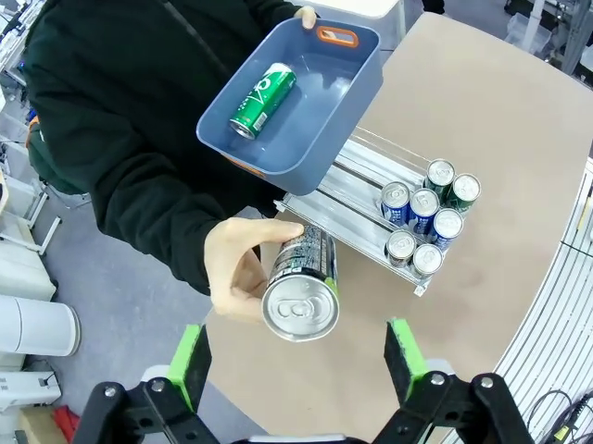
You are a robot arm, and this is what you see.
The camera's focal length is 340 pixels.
Weighing pixel [466, 420] against pixel [522, 56] for camera distance, the nearer is pixel [466, 420].
Looking through the camera, pixel [294, 137] is about five hundred twenty-six millimetres away.
distance from pixel [466, 420] to pixel [294, 137] is roughly four hundred eighty-nine millimetres
